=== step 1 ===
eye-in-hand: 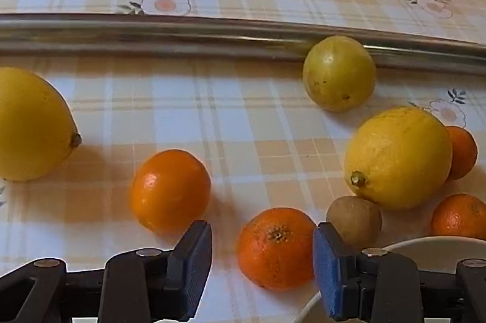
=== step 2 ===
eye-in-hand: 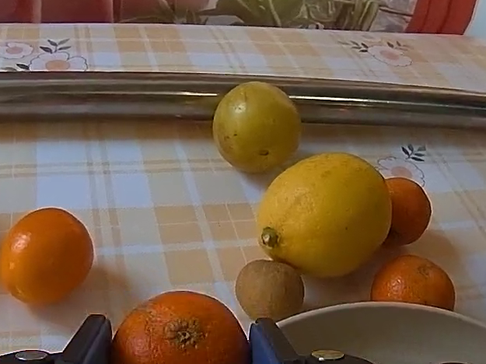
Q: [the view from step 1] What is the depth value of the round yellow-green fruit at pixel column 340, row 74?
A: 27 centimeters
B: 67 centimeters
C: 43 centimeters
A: A
